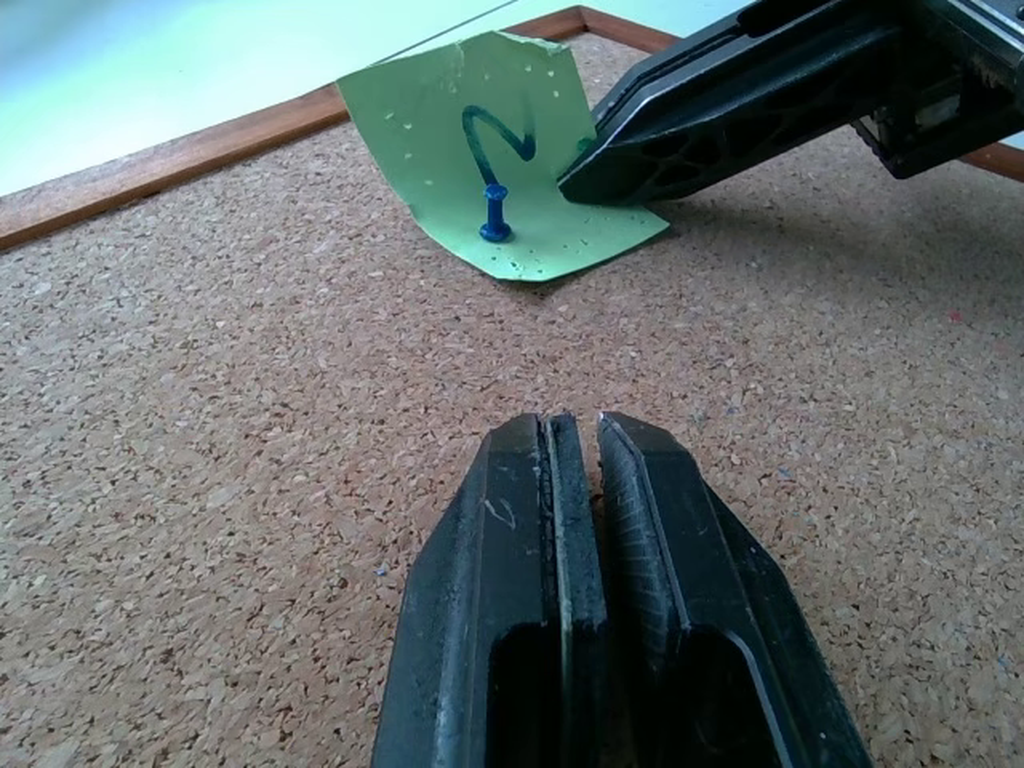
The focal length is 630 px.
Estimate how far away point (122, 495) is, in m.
0.10
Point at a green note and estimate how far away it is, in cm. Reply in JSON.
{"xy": [500, 88], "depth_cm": 14.4}
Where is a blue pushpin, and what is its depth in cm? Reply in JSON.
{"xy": [496, 231], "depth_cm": 15.0}
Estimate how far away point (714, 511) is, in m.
0.07
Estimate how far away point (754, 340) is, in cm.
13.3
